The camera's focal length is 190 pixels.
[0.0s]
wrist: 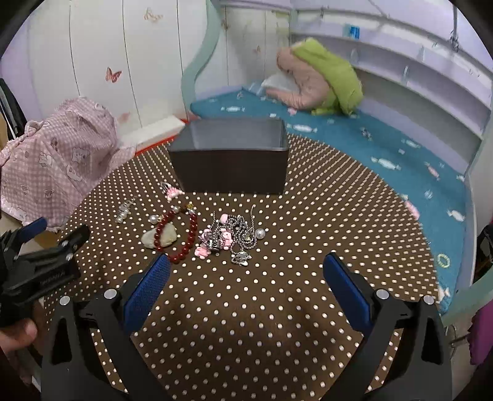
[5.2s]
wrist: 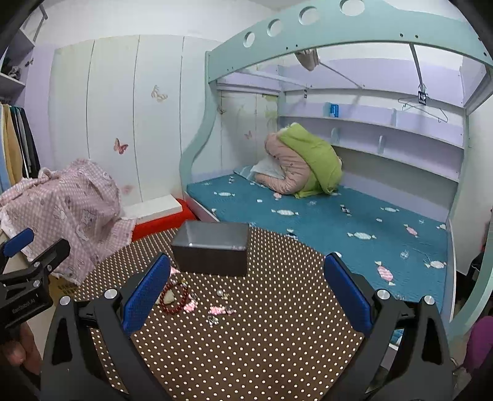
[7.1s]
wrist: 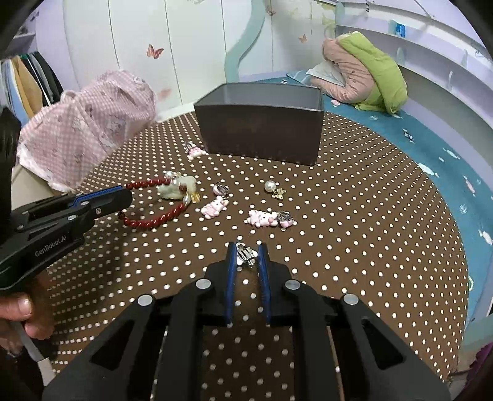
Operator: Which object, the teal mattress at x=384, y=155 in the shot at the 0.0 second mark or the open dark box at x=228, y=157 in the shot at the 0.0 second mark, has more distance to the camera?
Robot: The teal mattress is deeper.
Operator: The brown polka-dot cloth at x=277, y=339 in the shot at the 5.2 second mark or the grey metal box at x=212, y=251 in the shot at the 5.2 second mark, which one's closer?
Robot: The brown polka-dot cloth, I think.
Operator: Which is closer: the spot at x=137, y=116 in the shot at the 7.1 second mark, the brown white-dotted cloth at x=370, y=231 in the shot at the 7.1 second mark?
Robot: That's the brown white-dotted cloth at x=370, y=231 in the shot at the 7.1 second mark.
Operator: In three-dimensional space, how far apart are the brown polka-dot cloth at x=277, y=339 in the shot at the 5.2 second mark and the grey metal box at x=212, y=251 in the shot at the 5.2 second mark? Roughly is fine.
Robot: Approximately 0.19 m.
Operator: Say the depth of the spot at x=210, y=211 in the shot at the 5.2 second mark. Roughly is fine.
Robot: Roughly 1.26 m from the viewpoint.
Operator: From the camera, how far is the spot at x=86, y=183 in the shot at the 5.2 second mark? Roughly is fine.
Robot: The camera is 0.83 m from the spot at x=86, y=183 in the shot at the 5.2 second mark.
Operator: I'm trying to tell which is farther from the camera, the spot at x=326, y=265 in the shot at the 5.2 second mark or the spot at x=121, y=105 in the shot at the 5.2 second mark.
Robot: The spot at x=121, y=105 in the shot at the 5.2 second mark is further away.
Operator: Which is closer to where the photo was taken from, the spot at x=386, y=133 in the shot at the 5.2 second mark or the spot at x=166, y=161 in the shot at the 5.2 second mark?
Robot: The closer one is the spot at x=386, y=133 in the shot at the 5.2 second mark.
